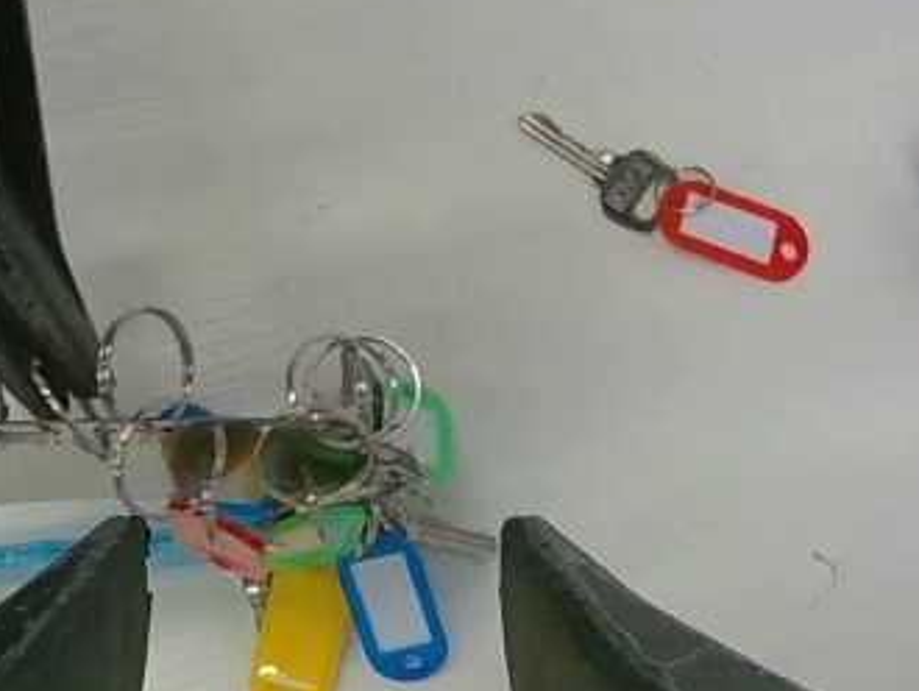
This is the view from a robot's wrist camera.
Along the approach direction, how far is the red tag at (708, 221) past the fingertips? Close to 16.8 cm.
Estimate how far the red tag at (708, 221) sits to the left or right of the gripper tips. Estimate: 11.3 cm to the right.
